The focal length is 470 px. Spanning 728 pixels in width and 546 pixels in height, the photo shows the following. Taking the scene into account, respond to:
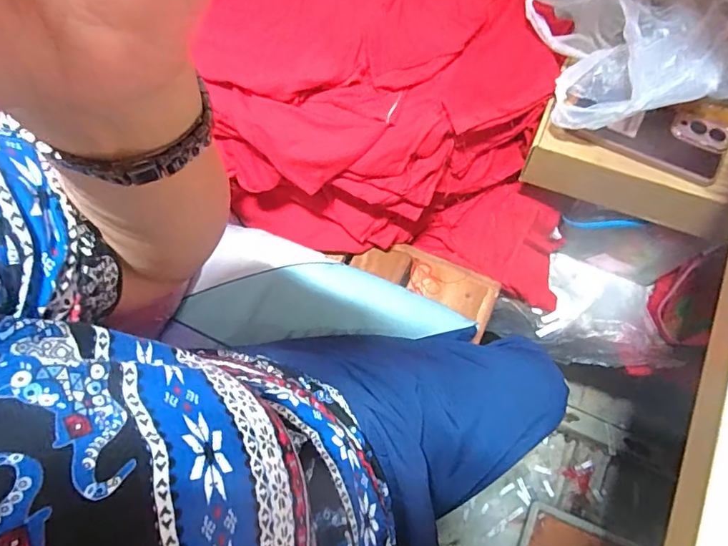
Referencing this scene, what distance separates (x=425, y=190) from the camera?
0.559 meters

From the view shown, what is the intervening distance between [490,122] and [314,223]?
0.892 feet

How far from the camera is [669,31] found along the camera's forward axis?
18.12 inches

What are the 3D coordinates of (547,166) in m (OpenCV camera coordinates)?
(0.213, -0.123, 0.545)

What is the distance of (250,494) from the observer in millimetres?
219

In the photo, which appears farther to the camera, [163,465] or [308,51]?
[308,51]

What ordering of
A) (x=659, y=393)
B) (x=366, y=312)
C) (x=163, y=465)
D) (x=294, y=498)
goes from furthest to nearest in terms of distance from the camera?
1. (x=659, y=393)
2. (x=366, y=312)
3. (x=294, y=498)
4. (x=163, y=465)

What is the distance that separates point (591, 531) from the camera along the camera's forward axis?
2.744 feet

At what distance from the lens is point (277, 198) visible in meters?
0.674

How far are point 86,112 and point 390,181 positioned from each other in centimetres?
44.7

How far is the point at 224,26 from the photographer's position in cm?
53.4

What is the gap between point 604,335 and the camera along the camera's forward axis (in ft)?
2.152

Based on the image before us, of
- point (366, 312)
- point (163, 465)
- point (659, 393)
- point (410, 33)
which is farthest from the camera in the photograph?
point (659, 393)

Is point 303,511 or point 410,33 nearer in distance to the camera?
point 303,511

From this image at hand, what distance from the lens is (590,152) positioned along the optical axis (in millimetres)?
514

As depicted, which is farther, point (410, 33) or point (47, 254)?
point (410, 33)

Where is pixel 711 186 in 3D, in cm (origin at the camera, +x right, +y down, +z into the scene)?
(36.4, -9.0, 48.8)

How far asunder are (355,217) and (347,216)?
0.012m

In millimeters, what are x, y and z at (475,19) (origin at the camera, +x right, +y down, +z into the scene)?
(119, -270, 507)

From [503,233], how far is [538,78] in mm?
204

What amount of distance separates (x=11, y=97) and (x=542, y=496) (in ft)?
3.477

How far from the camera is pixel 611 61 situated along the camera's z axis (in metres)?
0.504

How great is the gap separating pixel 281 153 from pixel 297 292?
0.164 metres
